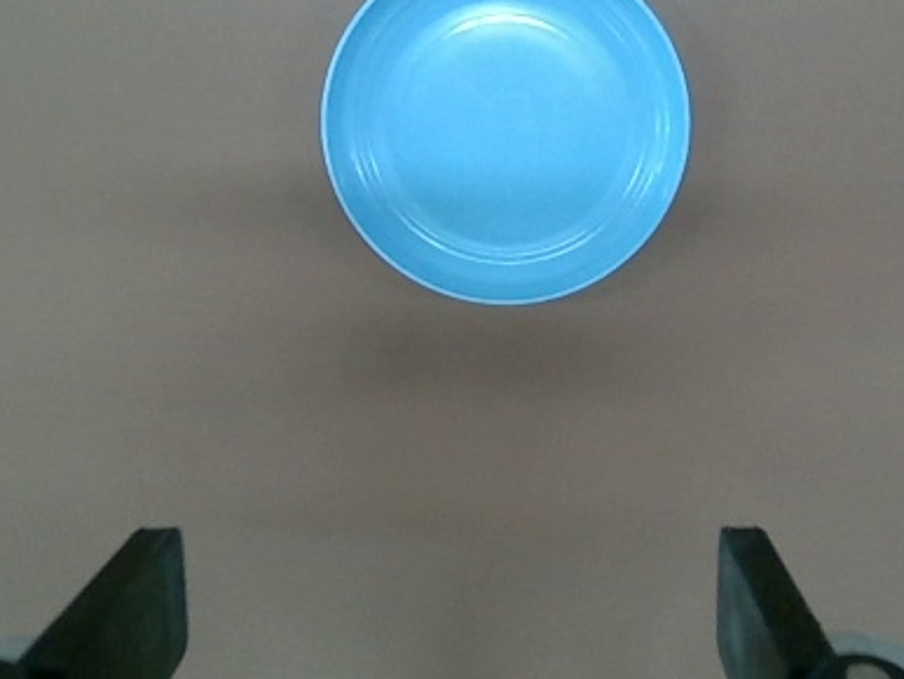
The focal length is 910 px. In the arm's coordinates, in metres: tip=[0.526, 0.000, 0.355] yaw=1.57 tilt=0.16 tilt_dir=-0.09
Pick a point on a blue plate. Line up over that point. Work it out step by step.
Blue plate: pixel (507, 111)
Where the gripper would land: (500, 158)
Offset right in the picture ≈ 0.004 m
Offset up in the picture ≈ 0.026 m
Picture right, in the arm's axes = (cos(yaw), sin(yaw)) = (cos(1.57), sin(1.57)) = (0.001, 1.000)
Picture up, in the arm's axes = (-sin(yaw), cos(yaw)) = (-1.000, 0.001)
Move = offset right × picture right + offset up × picture up = 0.004 × (0.001, 1.000) + 0.026 × (-1.000, 0.001) = (-0.026, 0.004) m
Target = tip + move = (0.526, 0.000) + (-0.026, 0.004) = (0.500, 0.004) m
Distance to move = √((-0.026)² + 0.004²) = 0.026 m
Lined up before moving (within 0.02 m)? 0.026 ≥ 0.02, so no
